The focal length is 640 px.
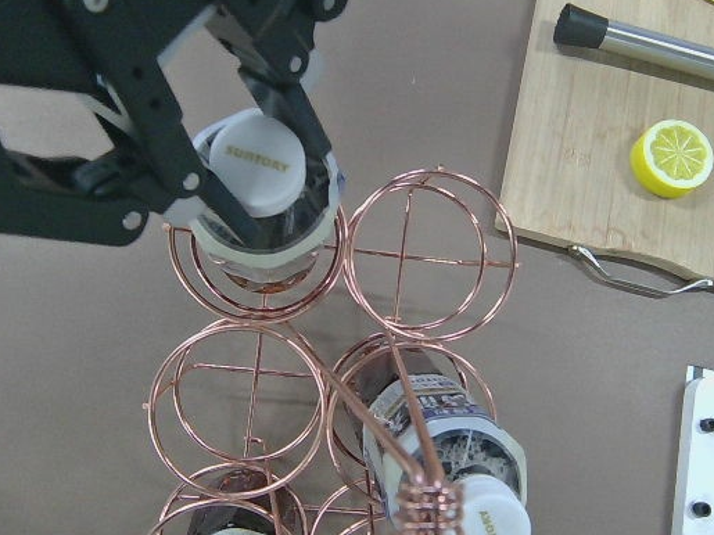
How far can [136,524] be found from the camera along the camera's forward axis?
429mm

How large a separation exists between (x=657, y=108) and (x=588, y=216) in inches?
4.70

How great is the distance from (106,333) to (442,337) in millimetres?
239

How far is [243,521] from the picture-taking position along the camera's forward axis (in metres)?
0.344

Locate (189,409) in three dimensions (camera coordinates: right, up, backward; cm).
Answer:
(-11.7, -10.0, -45.2)

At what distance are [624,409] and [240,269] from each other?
0.346 metres

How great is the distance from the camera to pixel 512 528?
23.6 cm

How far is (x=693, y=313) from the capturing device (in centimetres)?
50.4

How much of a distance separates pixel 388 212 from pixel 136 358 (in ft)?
0.707

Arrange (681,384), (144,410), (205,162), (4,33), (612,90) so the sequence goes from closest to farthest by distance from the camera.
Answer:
1. (4,33)
2. (205,162)
3. (144,410)
4. (681,384)
5. (612,90)

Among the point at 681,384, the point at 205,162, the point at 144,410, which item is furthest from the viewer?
the point at 681,384

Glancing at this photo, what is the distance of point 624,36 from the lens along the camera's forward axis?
52.2 centimetres

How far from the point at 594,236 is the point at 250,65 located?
0.375 meters

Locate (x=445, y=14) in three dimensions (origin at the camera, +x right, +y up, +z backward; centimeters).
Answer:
(7.7, 21.8, -55.8)

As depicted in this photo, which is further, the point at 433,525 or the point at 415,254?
the point at 415,254

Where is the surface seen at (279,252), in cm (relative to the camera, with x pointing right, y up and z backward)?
(-2.8, 0.5, -23.6)

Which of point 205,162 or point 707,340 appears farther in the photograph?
point 707,340

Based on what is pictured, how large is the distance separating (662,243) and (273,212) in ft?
1.284

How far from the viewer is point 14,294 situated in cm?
46.2

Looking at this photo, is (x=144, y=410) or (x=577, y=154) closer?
(x=144, y=410)

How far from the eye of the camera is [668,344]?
1.626 ft

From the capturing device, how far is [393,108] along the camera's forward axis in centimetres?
53.0

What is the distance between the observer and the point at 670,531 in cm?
45.8
